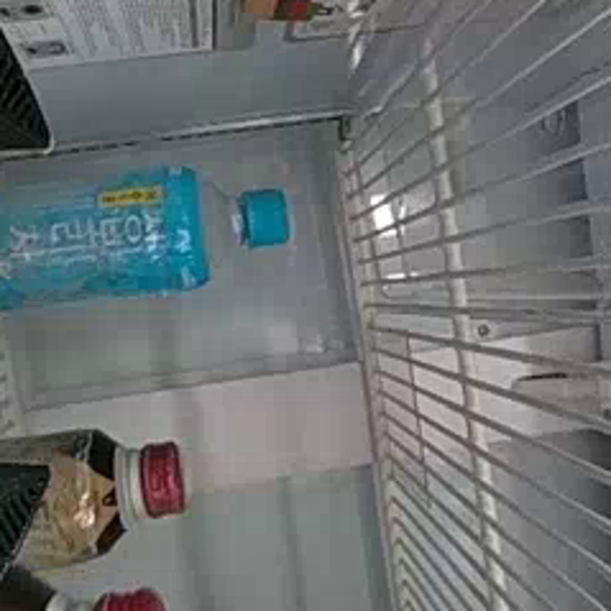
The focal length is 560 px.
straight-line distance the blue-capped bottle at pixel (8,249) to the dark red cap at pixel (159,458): 13 centimetres
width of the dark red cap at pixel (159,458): 2 centimetres
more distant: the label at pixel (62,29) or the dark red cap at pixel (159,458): The dark red cap
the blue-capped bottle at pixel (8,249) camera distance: 26 centimetres
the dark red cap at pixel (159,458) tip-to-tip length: 3 centimetres
